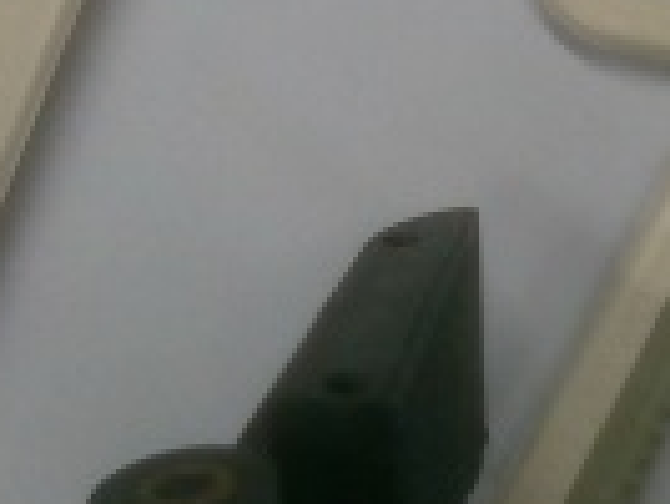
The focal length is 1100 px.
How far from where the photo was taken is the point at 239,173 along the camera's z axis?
0.397 ft

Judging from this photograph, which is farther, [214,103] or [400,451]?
[214,103]

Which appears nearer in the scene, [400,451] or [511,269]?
[400,451]

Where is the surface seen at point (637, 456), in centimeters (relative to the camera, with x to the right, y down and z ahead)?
(2.9, 2.0, 10.3)

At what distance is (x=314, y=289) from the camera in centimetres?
11.6

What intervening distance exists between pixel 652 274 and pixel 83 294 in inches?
2.30

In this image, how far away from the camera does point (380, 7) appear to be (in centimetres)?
12.1

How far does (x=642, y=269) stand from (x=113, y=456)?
56mm

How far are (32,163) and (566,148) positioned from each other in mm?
56

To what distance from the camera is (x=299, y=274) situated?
117 millimetres

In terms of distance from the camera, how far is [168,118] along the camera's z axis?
124 millimetres

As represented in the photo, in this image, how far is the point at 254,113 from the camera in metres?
0.122

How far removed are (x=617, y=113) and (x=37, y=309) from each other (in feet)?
0.207

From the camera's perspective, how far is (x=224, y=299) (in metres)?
0.119

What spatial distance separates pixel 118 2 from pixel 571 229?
0.056 metres

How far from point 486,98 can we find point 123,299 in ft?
0.140

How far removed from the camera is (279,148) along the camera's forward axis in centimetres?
12.0

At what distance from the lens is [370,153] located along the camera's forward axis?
118 mm

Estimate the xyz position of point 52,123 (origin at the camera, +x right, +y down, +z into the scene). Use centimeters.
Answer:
(-2.9, -1.4, 12.7)

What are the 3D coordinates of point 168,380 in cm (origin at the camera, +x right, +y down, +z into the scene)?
(-1.6, 1.3, 11.8)
